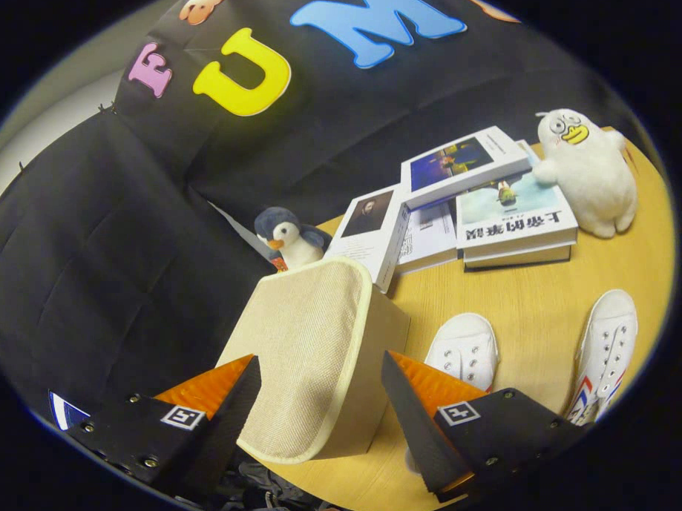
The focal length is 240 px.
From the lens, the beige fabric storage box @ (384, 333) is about 280 millimetres away.
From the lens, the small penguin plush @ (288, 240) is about 535 millimetres away.
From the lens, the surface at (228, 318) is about 999 millimetres away.
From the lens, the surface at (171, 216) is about 909 millimetres away.
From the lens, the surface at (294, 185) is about 833 millimetres away.
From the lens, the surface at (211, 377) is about 97 millimetres away.
